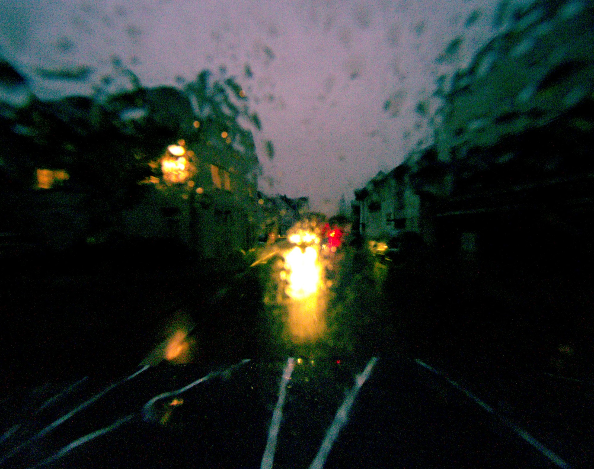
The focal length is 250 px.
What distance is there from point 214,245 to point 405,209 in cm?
1719

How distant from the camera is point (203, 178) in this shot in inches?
480

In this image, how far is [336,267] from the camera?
10983 mm

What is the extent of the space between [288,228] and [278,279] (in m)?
67.8

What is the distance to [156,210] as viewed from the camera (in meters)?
13.5

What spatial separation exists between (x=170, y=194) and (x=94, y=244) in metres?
4.13

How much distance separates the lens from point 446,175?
1304 centimetres

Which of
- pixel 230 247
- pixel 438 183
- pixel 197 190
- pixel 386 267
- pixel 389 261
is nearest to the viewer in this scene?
pixel 386 267

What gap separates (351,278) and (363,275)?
800mm

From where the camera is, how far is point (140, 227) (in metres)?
12.7

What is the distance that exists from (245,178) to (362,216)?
27224mm

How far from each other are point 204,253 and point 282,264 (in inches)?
157

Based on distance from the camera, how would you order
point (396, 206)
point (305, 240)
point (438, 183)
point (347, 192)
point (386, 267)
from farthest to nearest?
1. point (347, 192)
2. point (305, 240)
3. point (396, 206)
4. point (438, 183)
5. point (386, 267)

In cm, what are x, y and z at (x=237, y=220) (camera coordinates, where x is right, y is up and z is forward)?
(-404, 96, 1663)

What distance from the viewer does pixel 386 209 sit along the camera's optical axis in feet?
90.7

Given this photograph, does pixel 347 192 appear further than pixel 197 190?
Yes

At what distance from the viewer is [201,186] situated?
476 inches

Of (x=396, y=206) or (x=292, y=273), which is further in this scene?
(x=396, y=206)

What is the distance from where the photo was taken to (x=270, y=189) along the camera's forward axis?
78.5m

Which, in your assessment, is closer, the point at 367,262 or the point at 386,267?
the point at 386,267

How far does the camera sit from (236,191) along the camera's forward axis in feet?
53.7

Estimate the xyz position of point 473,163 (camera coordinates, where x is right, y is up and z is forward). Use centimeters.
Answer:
(766, 308, 1091)

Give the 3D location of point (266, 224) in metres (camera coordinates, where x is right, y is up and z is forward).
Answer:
(-7.29, 2.24, 57.17)
